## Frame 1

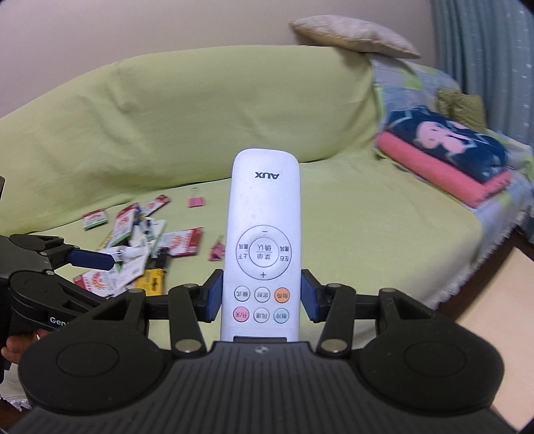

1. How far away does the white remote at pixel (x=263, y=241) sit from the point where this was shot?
11.7 cm.
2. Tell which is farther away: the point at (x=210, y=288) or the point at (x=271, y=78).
The point at (x=271, y=78).
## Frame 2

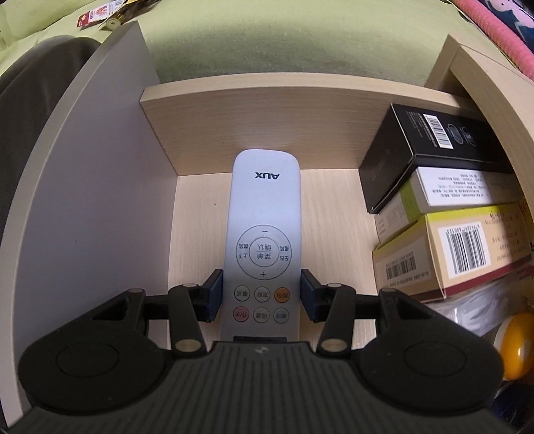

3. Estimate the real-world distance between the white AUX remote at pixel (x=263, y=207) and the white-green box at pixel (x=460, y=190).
11.0 cm.
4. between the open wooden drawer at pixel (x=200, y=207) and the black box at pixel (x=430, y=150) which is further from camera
The open wooden drawer.
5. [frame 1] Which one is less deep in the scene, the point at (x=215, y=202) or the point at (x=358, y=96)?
The point at (x=215, y=202).
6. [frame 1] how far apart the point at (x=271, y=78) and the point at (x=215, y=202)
39.6 cm.
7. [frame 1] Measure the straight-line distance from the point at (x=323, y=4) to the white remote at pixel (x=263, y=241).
115.9 cm.
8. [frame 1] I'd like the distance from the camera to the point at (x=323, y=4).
77.8 cm.
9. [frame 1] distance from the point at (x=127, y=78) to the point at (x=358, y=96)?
73.8 cm.
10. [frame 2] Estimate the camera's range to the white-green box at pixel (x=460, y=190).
10.0 cm.
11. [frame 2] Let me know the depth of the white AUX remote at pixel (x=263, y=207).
13.7 cm.
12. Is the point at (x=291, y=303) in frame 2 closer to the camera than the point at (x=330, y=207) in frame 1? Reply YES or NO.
YES.
